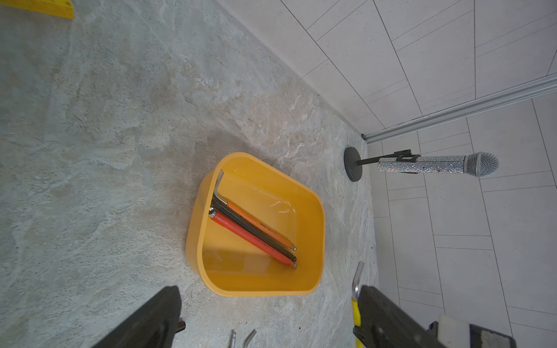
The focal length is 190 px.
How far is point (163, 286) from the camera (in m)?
0.22
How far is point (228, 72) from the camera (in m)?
0.34
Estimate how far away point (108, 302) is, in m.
0.19
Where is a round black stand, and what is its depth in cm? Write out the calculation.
Pixel: (352, 168)
Opposite edges: (350, 147), (355, 181)
Apparent span = √((355 - 350)² + (181 - 147)²) = 34 px
Actual span ≈ 10.8 cm
Distance = focal length × actual span / apparent span = 190 × 10.8 / 34 = 60.4 cm
